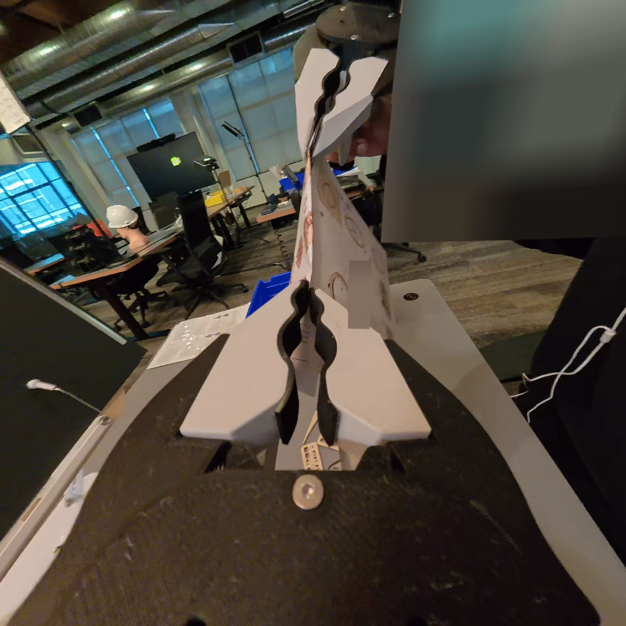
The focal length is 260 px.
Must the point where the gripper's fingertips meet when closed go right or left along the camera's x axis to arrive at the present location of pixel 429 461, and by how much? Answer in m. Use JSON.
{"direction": "right", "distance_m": 0.026}

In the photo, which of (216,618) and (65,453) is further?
(65,453)

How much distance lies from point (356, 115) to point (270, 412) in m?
0.207

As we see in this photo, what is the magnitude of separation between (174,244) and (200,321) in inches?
83.82

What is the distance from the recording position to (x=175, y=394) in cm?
7.4

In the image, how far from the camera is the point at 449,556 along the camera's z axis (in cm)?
4.3

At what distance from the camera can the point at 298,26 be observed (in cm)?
456.8

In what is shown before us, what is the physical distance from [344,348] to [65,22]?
19.843ft

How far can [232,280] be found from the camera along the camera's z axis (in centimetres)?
311.8

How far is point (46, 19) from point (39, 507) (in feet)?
18.875

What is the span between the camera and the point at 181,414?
0.224 ft

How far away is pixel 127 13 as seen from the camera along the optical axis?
10.706 ft

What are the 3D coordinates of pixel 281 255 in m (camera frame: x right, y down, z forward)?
(-0.401, -0.734, 3.349)

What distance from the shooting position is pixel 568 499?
264mm

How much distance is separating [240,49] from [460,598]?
695.2cm

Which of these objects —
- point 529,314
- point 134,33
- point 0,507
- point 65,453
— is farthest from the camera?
point 134,33

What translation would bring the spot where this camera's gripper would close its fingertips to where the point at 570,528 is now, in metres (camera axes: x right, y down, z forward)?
(0.244, 0.218, 0.096)

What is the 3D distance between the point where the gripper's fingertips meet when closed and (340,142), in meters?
0.118

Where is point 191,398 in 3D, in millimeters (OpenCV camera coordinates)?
(-34, 24, 73)

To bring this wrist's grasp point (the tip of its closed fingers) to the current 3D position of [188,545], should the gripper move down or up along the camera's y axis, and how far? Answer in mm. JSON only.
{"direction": "down", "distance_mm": 53}

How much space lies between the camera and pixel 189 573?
0.133 feet

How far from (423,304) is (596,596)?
0.453 meters

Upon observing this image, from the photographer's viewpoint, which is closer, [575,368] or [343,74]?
[343,74]

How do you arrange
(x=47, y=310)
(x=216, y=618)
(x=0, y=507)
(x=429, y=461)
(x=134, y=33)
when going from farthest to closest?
(x=134, y=33) > (x=47, y=310) > (x=0, y=507) > (x=429, y=461) > (x=216, y=618)

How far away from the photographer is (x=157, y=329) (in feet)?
8.274

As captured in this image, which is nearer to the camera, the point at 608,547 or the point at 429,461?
the point at 429,461

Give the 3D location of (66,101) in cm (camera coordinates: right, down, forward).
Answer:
(-421.8, -361.5, 449.7)
